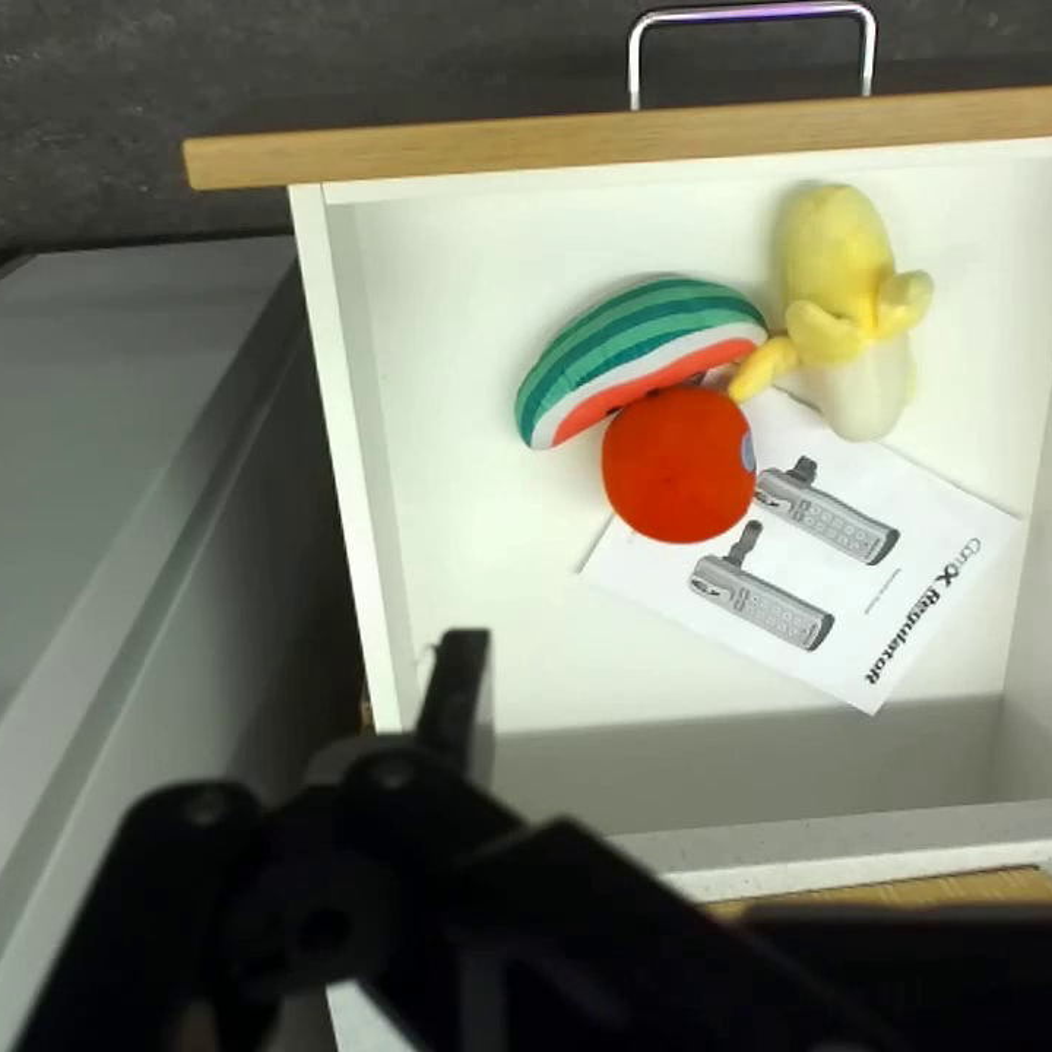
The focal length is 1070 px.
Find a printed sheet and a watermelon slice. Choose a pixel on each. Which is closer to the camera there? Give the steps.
Printed sheet: at (873, 585), depth ≈ 64.0 cm
Watermelon slice: at (639, 351), depth ≈ 51.2 cm
Compare the depths: 51.2 < 64.0
Closer to the camera: watermelon slice
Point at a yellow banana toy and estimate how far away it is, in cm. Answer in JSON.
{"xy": [843, 278], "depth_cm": 50.5}
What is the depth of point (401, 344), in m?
0.55
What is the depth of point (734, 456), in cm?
52.7
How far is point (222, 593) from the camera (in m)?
0.67
